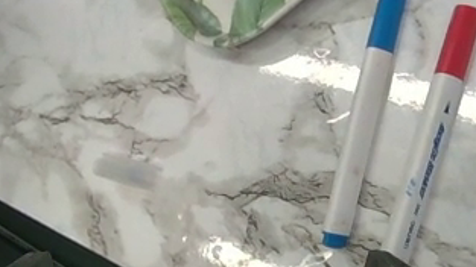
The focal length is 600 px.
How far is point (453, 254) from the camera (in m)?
0.251
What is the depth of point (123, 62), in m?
0.366
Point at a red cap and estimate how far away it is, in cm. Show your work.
Position in the image: (466, 18)
Edge pixels: (450, 74), (470, 6)
Size in the image = sqrt((470 - 450)**2 + (74 - 6)**2) = 71 px
Actual size ~ 2.9 cm
Distance from the camera = focal length * actual size / size in the image = 600 * 2.9 / 71 = 24.5 cm
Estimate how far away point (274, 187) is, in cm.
30.1
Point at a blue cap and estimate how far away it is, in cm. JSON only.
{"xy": [388, 17], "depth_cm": 26.6}
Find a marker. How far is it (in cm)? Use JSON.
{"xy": [374, 79], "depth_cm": 26.8}
